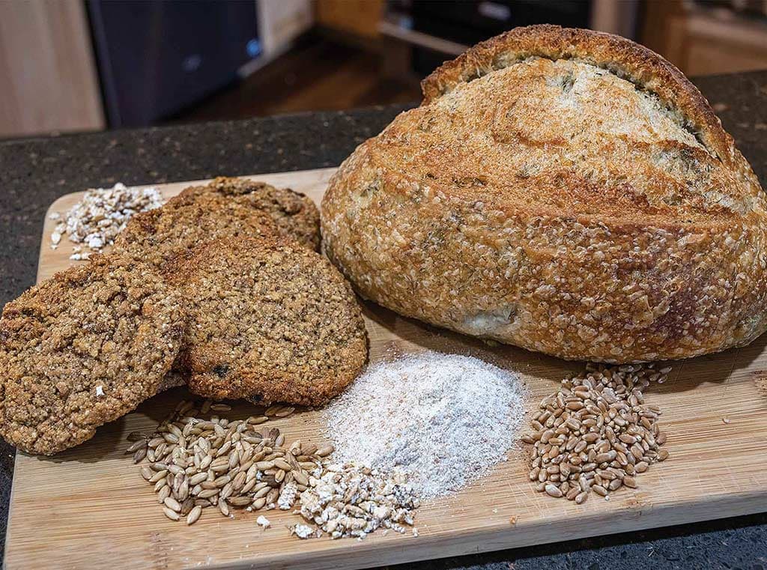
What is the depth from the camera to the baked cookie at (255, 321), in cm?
35.2
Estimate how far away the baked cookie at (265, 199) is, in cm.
42.5
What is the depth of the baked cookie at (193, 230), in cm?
39.7
